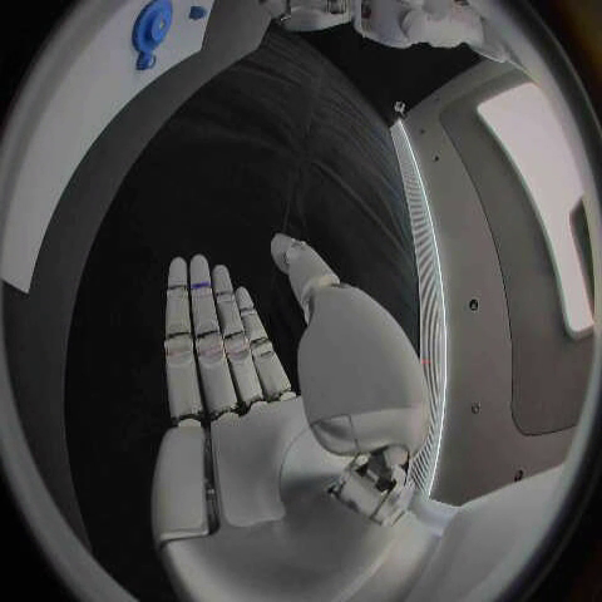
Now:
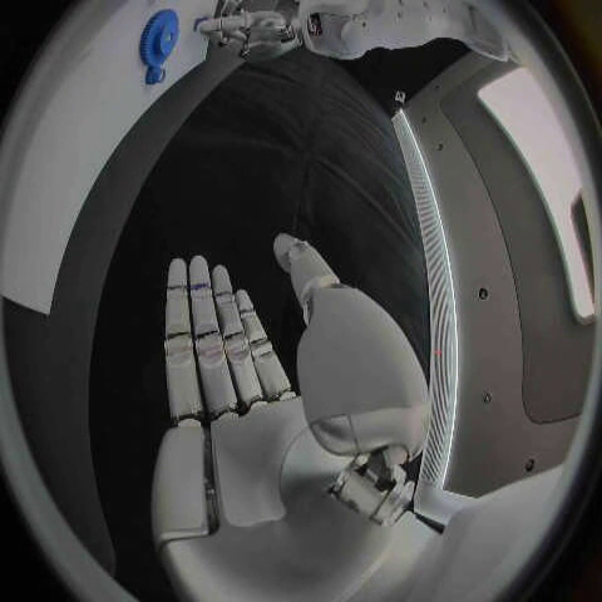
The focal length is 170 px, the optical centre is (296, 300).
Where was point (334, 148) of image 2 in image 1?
[330, 153]
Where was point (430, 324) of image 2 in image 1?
[420, 333]
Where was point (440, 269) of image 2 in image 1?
[432, 279]
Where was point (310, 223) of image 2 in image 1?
[302, 226]
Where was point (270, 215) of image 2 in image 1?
[262, 214]
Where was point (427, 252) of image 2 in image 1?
[418, 262]
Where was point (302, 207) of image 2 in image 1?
[296, 209]
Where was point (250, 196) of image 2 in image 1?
[243, 194]
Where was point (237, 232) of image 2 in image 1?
[228, 229]
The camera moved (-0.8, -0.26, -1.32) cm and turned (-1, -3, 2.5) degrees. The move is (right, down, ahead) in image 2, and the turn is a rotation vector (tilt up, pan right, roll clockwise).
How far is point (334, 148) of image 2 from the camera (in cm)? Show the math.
In image 1: (330, 153)
Lens distortion: too large to triangulate
Estimated depth ~ 85.2 cm
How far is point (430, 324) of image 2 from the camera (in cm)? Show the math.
In image 1: (420, 333)
Lens distortion: too large to triangulate
Estimated depth ~ 100.1 cm
